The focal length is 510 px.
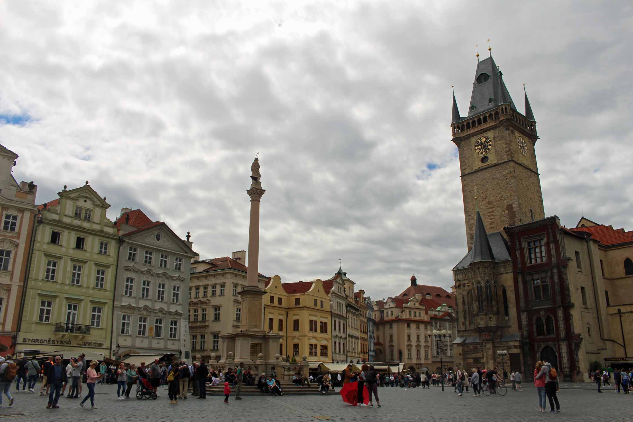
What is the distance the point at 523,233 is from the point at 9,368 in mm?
45676

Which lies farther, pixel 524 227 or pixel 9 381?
pixel 524 227

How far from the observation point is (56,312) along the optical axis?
37906 millimetres

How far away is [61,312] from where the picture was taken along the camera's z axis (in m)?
38.2

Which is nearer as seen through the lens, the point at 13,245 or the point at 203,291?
the point at 13,245

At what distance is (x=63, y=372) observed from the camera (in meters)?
15.7

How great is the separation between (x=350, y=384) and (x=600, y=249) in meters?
42.4

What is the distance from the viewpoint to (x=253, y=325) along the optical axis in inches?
1102

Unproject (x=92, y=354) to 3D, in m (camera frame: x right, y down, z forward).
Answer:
(-16.67, 10.63, 37.59)

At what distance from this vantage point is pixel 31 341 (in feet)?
117

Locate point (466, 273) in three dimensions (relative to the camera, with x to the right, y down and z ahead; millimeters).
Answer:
(15625, 6571, 52875)

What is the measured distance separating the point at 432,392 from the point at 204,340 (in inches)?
1126

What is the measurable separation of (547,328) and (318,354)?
91.1 feet

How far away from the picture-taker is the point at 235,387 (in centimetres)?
2431

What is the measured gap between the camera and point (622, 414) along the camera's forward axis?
1498cm

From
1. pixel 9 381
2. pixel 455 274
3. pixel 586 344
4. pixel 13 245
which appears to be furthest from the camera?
pixel 455 274

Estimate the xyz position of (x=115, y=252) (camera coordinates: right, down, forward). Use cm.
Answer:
(-1717, 357, 4322)

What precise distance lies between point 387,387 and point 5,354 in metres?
32.1

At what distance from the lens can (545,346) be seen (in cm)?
4550

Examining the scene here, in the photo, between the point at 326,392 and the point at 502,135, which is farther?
the point at 502,135

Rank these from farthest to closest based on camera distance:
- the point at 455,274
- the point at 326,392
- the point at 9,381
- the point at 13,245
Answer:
the point at 455,274 → the point at 13,245 → the point at 326,392 → the point at 9,381

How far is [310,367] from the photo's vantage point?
183ft

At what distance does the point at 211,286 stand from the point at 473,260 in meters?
28.3
